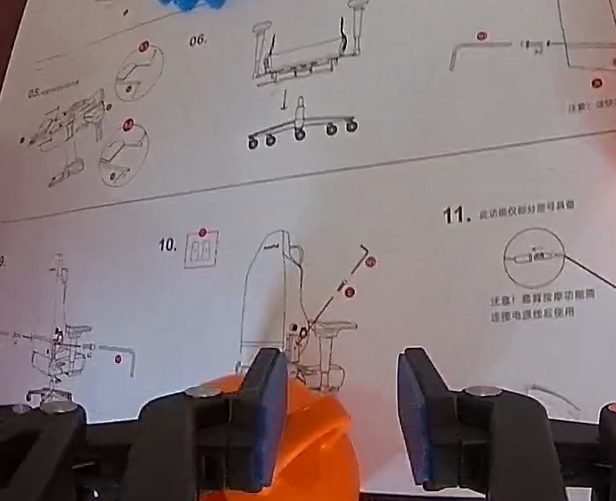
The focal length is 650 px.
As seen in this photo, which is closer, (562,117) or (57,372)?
(562,117)

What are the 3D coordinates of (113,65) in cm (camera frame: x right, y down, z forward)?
(-11.1, -10.3, 35.3)

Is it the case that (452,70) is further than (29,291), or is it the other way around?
(29,291)

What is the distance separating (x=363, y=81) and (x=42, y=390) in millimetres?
218

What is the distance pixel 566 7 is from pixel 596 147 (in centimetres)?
6.1

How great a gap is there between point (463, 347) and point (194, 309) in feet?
0.39

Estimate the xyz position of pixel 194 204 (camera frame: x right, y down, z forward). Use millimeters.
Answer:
(-51, -20, 295)

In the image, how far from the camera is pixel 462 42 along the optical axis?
251 millimetres

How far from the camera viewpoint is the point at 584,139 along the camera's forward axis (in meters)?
0.22

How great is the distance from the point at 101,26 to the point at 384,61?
0.647ft

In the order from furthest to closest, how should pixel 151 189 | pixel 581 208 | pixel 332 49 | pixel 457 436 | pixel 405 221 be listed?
pixel 151 189, pixel 332 49, pixel 405 221, pixel 581 208, pixel 457 436

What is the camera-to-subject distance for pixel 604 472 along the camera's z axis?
84 mm

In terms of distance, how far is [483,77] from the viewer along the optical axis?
0.24 meters

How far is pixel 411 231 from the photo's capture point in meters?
0.24

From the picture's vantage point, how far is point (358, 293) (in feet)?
0.81

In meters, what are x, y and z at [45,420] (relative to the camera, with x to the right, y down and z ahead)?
(-0.039, 0.026, 0.092)

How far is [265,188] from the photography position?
0.28 meters

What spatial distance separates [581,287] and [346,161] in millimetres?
106

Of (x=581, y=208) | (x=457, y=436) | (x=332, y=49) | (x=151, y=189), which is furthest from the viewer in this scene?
(x=151, y=189)

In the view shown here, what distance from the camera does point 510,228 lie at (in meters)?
0.22

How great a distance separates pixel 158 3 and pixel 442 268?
230 millimetres

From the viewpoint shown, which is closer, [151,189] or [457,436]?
[457,436]

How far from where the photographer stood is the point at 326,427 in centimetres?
18.3
